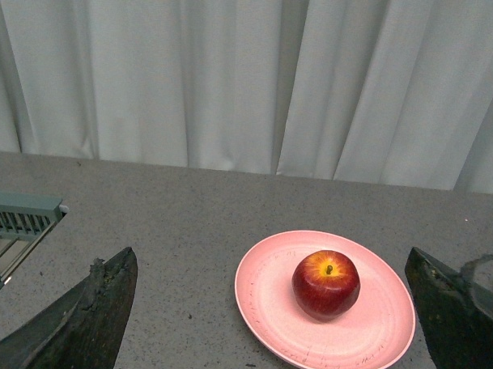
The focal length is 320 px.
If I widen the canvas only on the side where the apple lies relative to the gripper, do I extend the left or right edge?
right
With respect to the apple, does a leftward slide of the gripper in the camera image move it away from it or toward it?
away from it
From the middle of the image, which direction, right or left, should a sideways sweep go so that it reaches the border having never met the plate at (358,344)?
left
